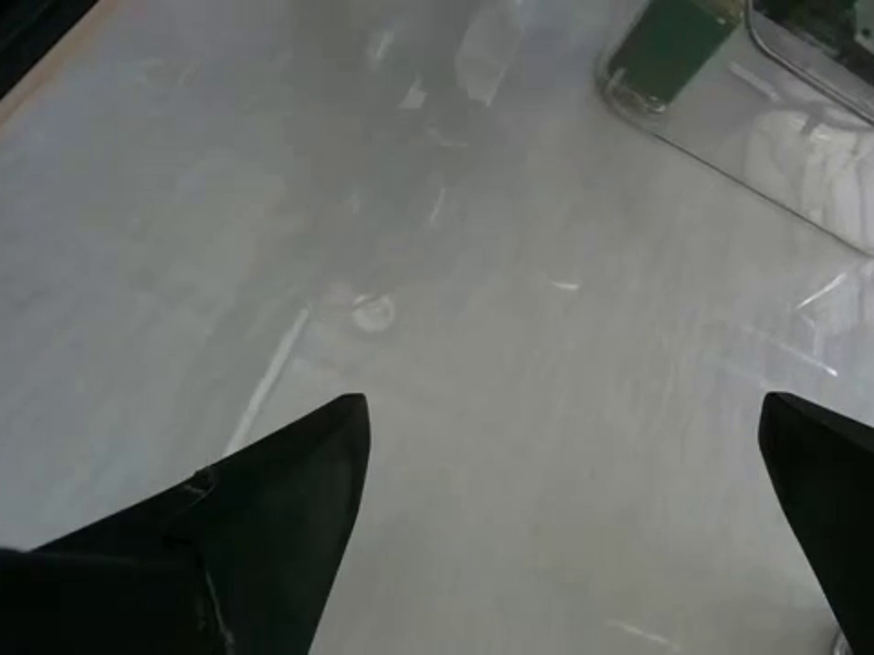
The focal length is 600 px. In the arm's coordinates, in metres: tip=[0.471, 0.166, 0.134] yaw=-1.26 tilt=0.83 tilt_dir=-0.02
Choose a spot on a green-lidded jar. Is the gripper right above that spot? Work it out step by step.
Green-lidded jar: pixel (674, 44)
Where the gripper would land: (429, 511)
Gap right in the image: about 0.100 m
Gap up in the image: about 0.228 m
Image right, in the arm's axes = (cos(yaw), sin(yaw)) = (cos(-1.26), sin(-1.26)) = (0.306, -0.952)
Image up, in the arm's axes = (-sin(yaw), cos(yaw)) = (0.952, 0.306)
Move = gap right * image right + gap up * image up = 0.100 * (0.306, -0.952) + 0.228 * (0.952, 0.306) = (0.248, -0.025) m
Target = tip + move = (0.471, 0.166) + (0.248, -0.025) = (0.719, 0.141) m
Distance to move = sqrt(0.248^2 + (-0.025)^2) = 0.249 m
Lined up (within 0.02 m)? 0.249 >= 0.02, so no
